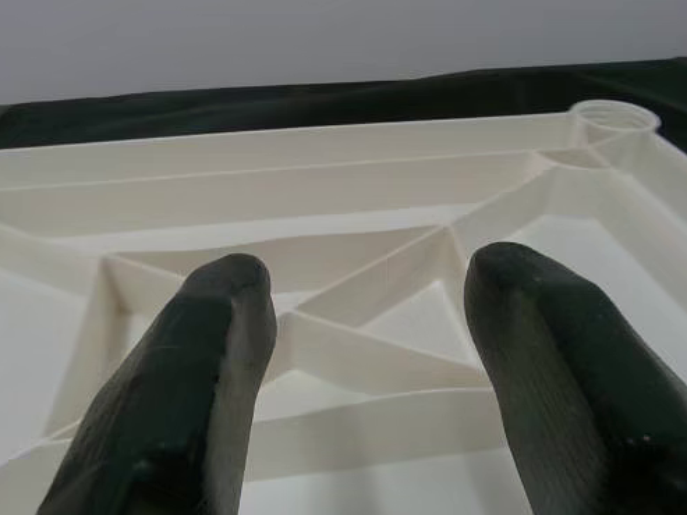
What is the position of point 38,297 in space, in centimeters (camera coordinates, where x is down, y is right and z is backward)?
(1.9, -14.3, -26.1)

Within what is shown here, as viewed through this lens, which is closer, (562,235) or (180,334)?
(180,334)

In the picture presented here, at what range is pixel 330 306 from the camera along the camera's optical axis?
23.6cm

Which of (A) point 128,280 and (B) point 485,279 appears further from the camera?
(A) point 128,280

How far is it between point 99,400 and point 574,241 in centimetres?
27.4

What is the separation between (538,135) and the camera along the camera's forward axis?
1.157 ft

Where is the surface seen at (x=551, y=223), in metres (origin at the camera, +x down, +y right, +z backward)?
(-0.018, 0.111, -0.306)

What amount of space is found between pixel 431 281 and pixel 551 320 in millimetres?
195

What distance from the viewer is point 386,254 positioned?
0.850ft

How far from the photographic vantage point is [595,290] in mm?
77

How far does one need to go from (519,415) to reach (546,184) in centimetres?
25.4

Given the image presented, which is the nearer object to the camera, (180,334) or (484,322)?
(180,334)

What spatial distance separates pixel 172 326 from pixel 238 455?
0.062ft

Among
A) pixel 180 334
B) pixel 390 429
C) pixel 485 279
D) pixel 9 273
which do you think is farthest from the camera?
pixel 9 273

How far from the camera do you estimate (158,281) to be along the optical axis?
23.6 cm

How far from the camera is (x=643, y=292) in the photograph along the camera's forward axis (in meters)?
0.261

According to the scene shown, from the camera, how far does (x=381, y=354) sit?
20.9cm

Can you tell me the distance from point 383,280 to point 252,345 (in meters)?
0.169

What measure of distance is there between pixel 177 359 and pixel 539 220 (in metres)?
0.275

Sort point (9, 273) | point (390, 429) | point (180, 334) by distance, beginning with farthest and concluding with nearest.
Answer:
point (9, 273), point (390, 429), point (180, 334)

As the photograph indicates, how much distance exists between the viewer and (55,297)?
10.24 inches

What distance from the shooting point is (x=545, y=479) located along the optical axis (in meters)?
0.074

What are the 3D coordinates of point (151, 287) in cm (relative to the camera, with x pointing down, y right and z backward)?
(1.3, -8.2, -23.9)
